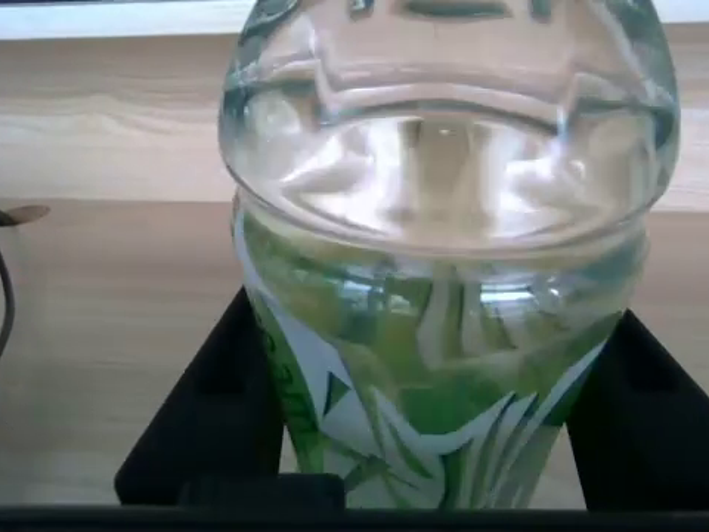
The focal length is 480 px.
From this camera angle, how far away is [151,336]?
302mm

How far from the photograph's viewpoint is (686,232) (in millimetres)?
345

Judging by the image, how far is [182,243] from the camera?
0.405 metres

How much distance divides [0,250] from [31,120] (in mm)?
138

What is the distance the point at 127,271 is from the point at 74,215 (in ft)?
0.486

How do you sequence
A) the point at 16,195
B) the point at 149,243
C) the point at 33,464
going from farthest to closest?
the point at 16,195
the point at 149,243
the point at 33,464

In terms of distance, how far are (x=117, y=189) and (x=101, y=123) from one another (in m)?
0.065

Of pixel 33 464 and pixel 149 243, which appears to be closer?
pixel 33 464

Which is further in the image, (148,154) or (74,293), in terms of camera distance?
(148,154)

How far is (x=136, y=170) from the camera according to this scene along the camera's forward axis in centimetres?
48.0

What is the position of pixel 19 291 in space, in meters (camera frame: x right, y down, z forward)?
(-0.240, 0.019, 0.364)

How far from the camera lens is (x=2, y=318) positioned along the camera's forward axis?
33.5 cm

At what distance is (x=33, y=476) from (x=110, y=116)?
337 mm

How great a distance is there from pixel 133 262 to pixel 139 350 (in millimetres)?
117

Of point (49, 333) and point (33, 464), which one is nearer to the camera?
point (33, 464)

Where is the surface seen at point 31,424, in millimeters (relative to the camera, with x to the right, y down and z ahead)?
(-160, 79, 251)

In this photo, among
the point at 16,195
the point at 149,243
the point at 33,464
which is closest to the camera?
the point at 33,464

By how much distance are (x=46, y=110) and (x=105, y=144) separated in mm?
60

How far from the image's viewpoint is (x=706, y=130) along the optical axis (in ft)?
1.085

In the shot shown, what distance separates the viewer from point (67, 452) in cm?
23.3

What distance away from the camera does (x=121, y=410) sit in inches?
9.91

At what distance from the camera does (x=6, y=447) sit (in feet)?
0.790

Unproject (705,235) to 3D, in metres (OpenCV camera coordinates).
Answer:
(0.258, -0.022, 0.339)
